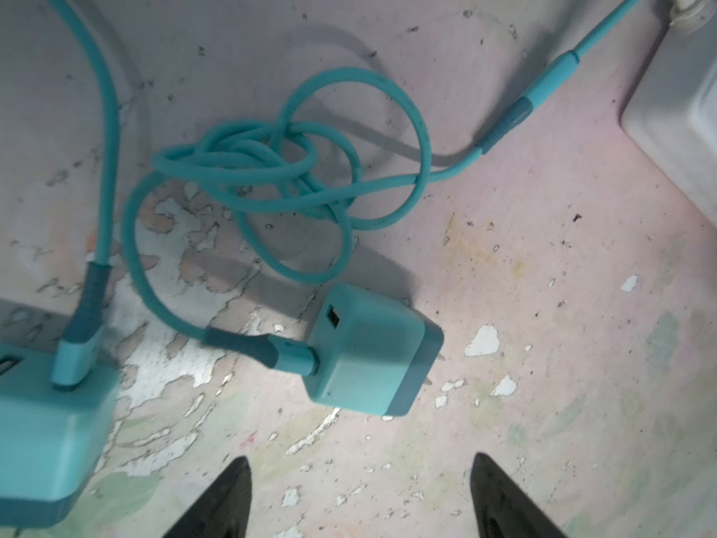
Q: Is the spot at pixel x=662, y=259 more in the foreground than the spot at pixel x=402, y=137? (yes/no)
A: no
Q: Is the spot at pixel x=303, y=297 more in the foreground than the spot at pixel x=625, y=367? (yes/no)
A: yes
Q: Is the spot at pixel x=129, y=28 more in the foreground than the spot at pixel x=565, y=240? (yes/no)
A: yes
